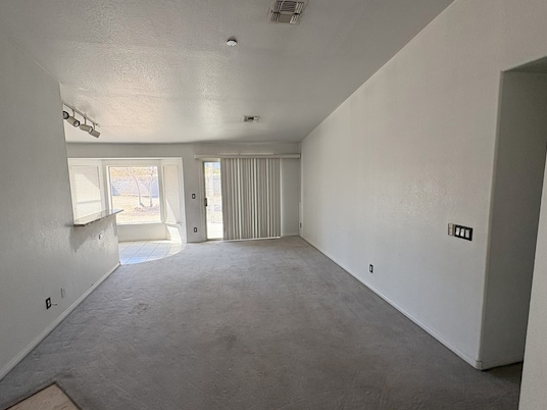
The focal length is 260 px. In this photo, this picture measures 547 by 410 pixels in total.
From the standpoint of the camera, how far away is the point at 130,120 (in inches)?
164

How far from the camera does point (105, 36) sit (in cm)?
196

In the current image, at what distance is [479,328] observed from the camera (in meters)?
1.89

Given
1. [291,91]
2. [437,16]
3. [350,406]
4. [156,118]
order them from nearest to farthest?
1. [350,406]
2. [437,16]
3. [291,91]
4. [156,118]

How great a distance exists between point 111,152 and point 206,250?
3207mm

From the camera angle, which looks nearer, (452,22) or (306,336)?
(452,22)

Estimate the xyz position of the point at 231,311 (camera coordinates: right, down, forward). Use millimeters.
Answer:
(-457, 1136, 2837)

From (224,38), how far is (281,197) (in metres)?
4.75

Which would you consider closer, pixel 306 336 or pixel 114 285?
pixel 306 336

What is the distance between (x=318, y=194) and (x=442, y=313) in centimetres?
316

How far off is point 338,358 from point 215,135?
15.1 ft

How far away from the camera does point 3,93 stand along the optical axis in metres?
1.94

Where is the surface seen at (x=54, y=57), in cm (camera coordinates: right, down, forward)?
(-193, -130, 227)

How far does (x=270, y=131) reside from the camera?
5233 mm

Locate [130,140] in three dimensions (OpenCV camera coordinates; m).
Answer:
(-3.15, -1.43, 5.70)

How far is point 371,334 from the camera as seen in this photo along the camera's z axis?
240 cm

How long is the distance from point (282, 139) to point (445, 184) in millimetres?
4404

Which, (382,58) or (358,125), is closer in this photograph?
(382,58)

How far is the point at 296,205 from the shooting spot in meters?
6.72

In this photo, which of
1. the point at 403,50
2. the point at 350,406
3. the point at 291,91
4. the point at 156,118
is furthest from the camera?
the point at 156,118

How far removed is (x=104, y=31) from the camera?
1896 millimetres

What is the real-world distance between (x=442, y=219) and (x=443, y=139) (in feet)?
2.08

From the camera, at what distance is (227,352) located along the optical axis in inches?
85.0
